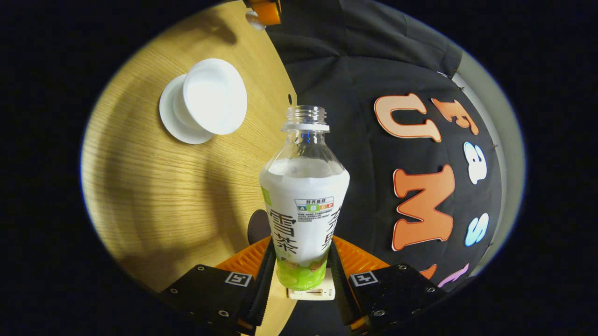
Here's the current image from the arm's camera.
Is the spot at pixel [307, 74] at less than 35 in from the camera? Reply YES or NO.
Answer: YES
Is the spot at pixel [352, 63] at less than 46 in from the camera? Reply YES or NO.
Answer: YES
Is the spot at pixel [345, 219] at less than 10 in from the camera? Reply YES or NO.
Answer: NO
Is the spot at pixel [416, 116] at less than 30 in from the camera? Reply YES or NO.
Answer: YES
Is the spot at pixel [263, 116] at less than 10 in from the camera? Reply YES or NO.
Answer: NO
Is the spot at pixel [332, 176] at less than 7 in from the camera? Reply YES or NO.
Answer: YES
